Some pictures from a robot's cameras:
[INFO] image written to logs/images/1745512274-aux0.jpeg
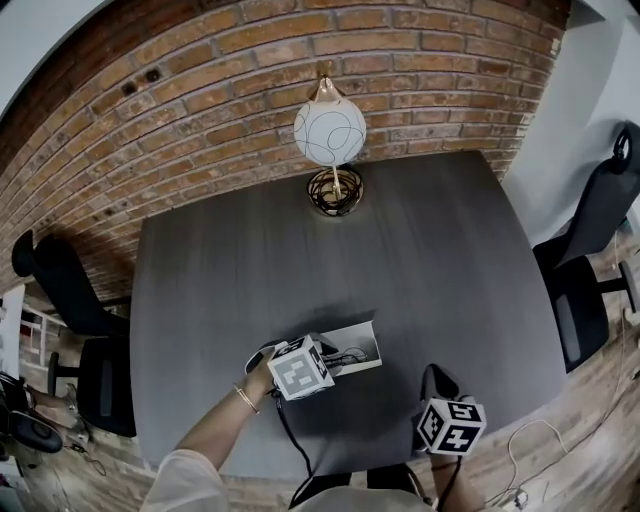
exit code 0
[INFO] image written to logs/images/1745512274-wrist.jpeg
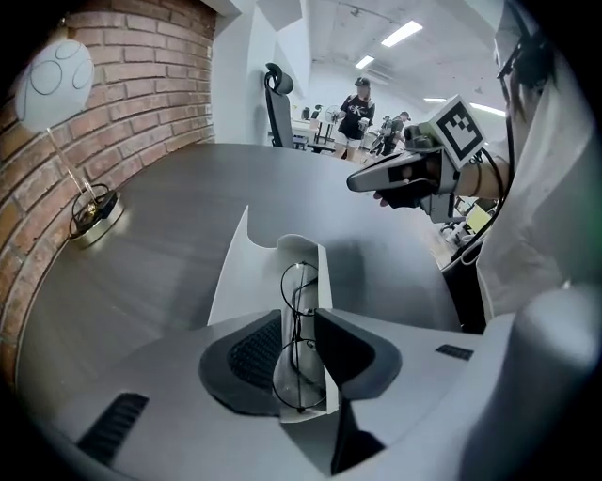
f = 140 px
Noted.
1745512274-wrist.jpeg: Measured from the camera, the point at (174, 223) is 18.4 centimeters away.
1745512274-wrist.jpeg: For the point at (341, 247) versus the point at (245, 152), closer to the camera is the point at (341, 247).
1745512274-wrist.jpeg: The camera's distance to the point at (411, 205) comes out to 18.1 centimeters.
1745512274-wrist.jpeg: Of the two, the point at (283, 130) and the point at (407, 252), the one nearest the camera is the point at (407, 252).
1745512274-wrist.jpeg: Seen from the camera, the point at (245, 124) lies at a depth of 59.0 centimeters.
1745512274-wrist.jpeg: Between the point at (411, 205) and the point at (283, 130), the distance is 84.8 centimeters.
